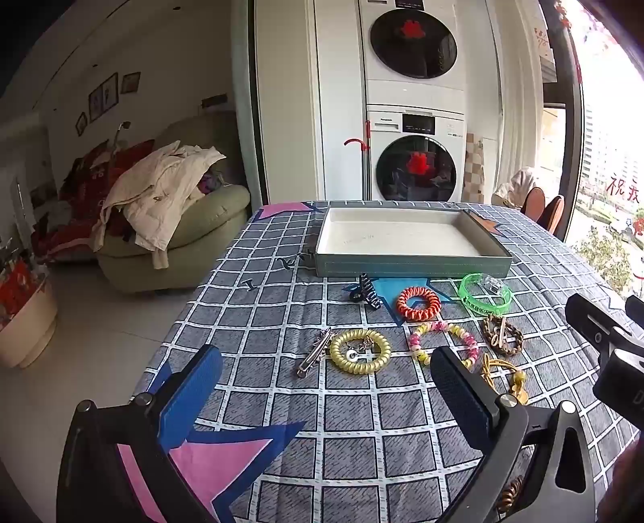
**The yellow elastic at (504, 378) closer than 30 cm to the lens?**
Yes

**Of the two, the empty grey tray at (410, 268) and the metal barrette at (314, 353), which one is farther back?**
Farther: the empty grey tray

**what depth is the sofa at (208, 218) at**
Its depth is about 93 cm.

**Please compute the straight-line distance between the yellow elastic at (504, 378) and the empty grey tray at (410, 268).**
Estimated: 18 cm.

**Find out if the surface at (262, 130) is farther than 200 cm from the camera**
No

